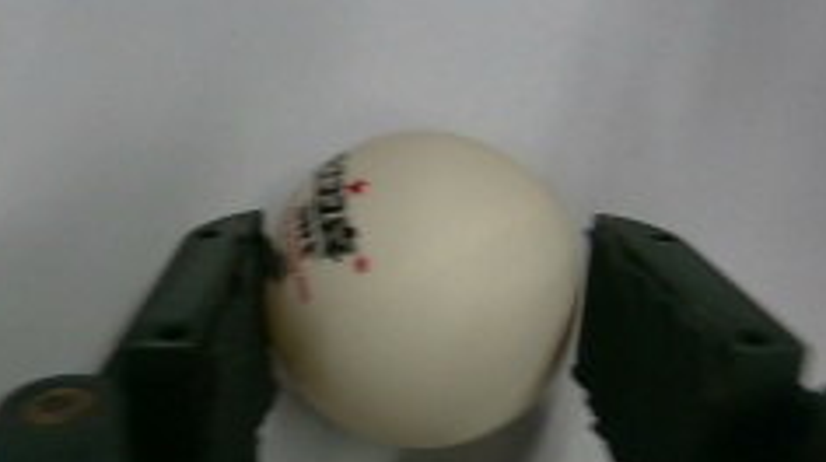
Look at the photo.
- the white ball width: 3 cm.
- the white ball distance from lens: 8 cm.
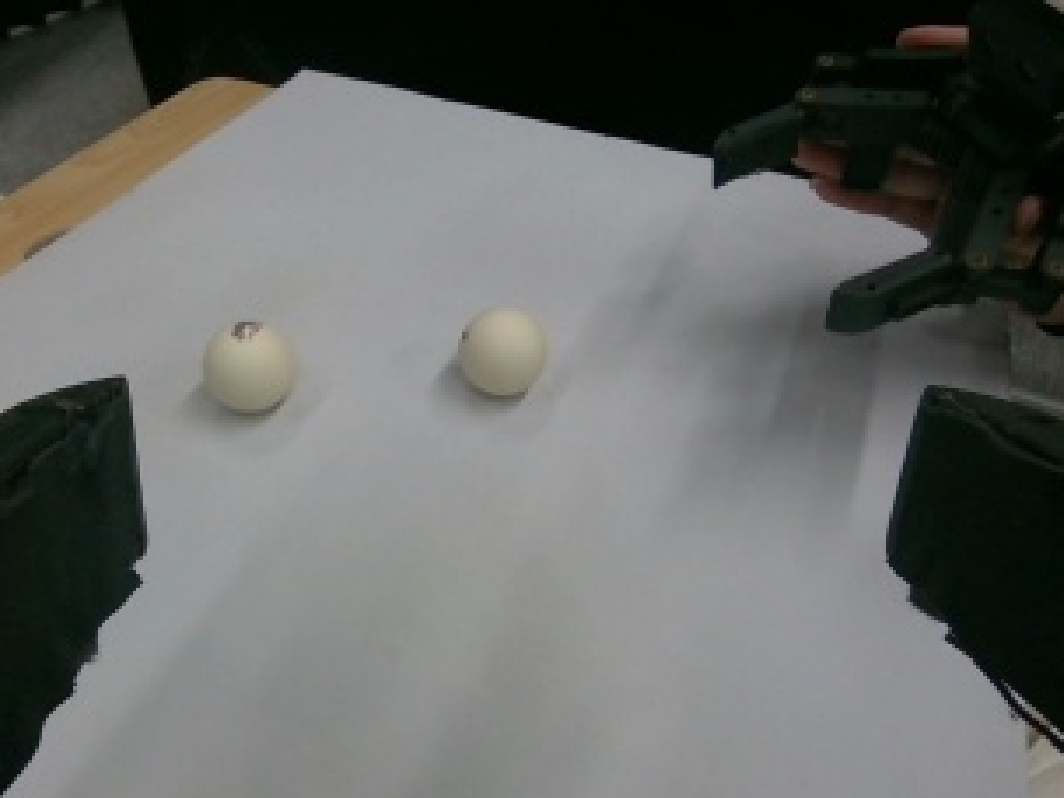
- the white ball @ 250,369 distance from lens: 32 cm.
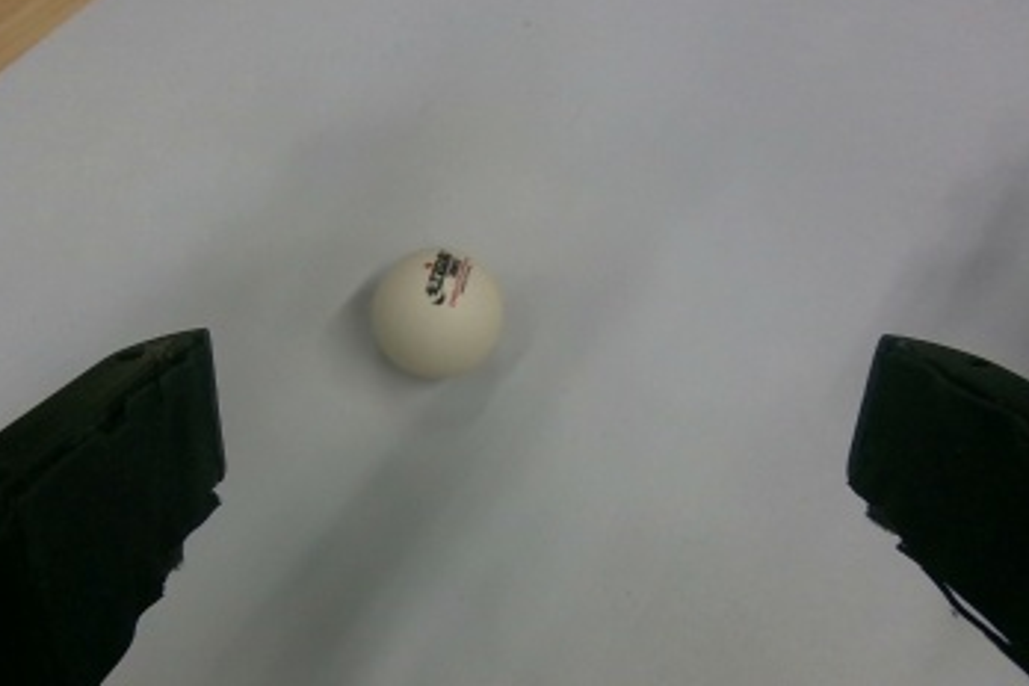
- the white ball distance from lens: 18 cm.
